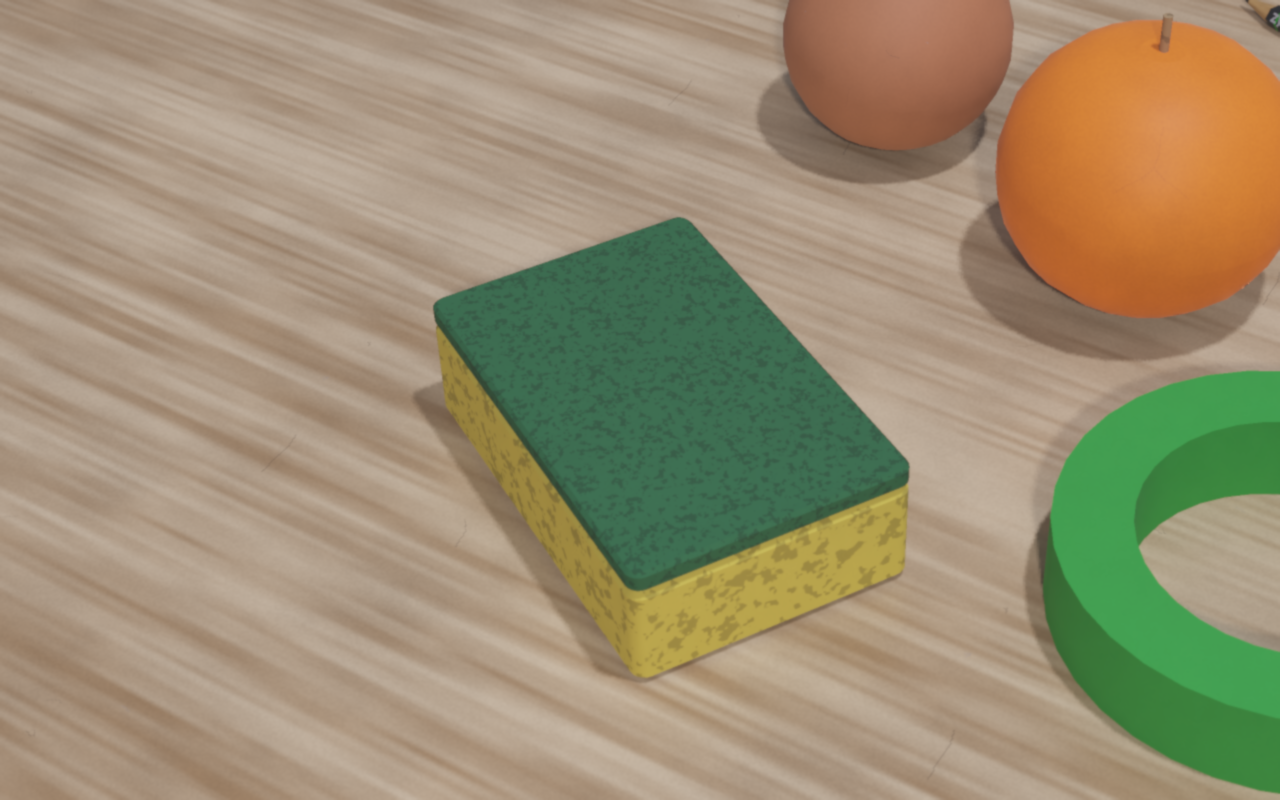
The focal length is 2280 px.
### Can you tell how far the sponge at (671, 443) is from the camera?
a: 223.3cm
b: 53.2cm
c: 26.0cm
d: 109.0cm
b

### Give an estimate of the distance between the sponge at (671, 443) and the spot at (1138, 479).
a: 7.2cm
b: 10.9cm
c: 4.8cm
b

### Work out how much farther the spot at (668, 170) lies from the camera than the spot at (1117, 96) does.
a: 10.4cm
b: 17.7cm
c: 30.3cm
a

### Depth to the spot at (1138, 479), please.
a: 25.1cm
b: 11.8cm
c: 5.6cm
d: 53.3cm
d

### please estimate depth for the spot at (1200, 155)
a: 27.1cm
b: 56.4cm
b

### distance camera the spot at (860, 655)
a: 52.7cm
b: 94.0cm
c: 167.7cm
a

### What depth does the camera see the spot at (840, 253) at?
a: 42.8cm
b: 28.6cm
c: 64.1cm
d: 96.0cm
c

